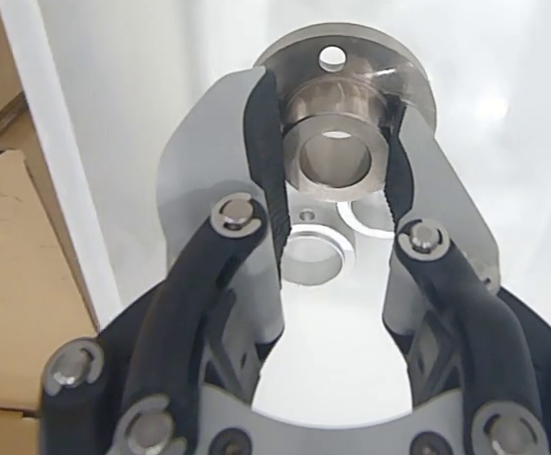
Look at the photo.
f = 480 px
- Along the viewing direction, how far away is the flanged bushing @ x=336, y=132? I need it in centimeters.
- 12.0 centimeters.
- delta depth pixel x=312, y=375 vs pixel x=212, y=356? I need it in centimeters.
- 26.1 centimeters.
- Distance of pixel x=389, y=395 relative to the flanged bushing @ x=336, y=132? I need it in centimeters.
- 28.1 centimeters.
